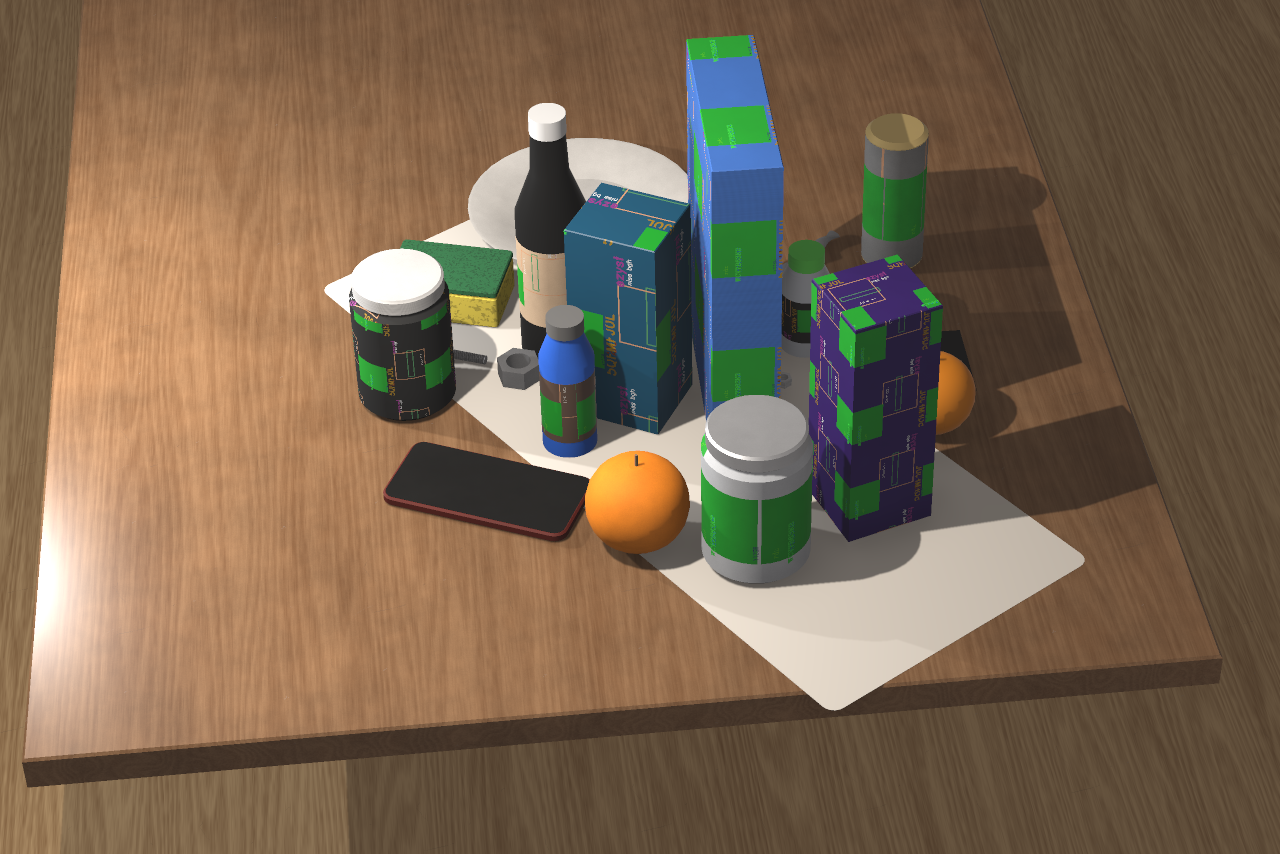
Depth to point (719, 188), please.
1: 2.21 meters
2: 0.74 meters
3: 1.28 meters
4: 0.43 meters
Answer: 1: 2.21 meters
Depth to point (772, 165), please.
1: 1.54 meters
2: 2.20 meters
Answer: 2: 2.20 meters
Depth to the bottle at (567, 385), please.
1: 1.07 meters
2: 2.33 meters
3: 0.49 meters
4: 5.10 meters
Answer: 2: 2.33 meters
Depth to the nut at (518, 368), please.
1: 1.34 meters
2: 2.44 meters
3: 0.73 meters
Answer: 2: 2.44 meters
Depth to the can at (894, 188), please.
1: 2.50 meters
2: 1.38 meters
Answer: 1: 2.50 meters
